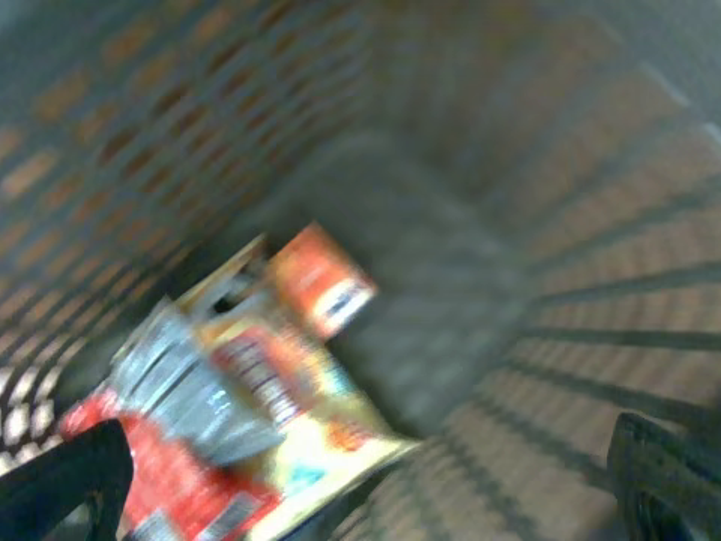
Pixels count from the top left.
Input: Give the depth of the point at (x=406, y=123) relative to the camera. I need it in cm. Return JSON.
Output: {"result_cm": 38.1}
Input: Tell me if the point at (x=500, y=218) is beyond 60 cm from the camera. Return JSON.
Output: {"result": false}
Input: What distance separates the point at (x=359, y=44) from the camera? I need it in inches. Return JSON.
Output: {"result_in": 12.2}
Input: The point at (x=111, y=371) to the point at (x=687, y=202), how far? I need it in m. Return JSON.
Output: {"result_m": 0.373}
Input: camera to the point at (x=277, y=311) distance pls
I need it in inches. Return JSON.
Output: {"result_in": 14.0}
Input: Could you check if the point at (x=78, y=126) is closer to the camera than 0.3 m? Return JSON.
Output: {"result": true}
